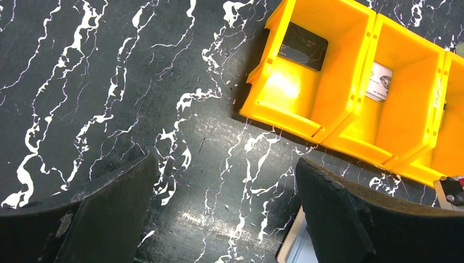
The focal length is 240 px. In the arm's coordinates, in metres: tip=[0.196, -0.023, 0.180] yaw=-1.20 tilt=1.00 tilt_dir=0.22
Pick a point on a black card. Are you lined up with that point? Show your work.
Black card: pixel (303, 47)
Where the gripper would land if lowered straight down: (195, 159)
Offset right in the image ≈ 0.157 m
Offset up in the image ≈ 0.167 m
Image right, in the arm's axes = (cos(yaw), sin(yaw)) = (cos(-1.20), sin(-1.20)) = (0.362, -0.932)
Image up, in the arm's axes = (-sin(yaw), cos(yaw)) = (0.932, 0.362)
Move = offset right × image right + offset up × image up = 0.157 × (0.362, -0.932) + 0.167 × (0.932, 0.362) = (0.212, -0.086) m
Goal = tip + move = (0.196, -0.023) + (0.212, -0.086) = (0.408, -0.109) m
Length of the move = √(0.212² + (-0.086)²) = 0.229 m
Lined up (within 0.02 m)? 0.229 ≥ 0.02, so no
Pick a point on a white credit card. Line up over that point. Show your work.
White credit card: pixel (381, 73)
Where the gripper would land if lowered straight down: (195, 159)
Offset right in the image ≈ 0.297 m
Offset up in the image ≈ 0.140 m
Image right, in the arm's axes = (cos(yaw), sin(yaw)) = (cos(-1.20), sin(-1.20)) = (0.362, -0.932)
Image up, in the arm's axes = (-sin(yaw), cos(yaw)) = (0.932, 0.362)
Move = offset right × image right + offset up × image up = 0.297 × (0.362, -0.932) + 0.140 × (0.932, 0.362) = (0.238, -0.226) m
Goal = tip + move = (0.196, -0.023) + (0.238, -0.226) = (0.434, -0.249) m
Length of the move = √(0.238² + (-0.226)²) = 0.328 m
Lined up before moving (within 0.02 m)? 0.328 ≥ 0.02, so no
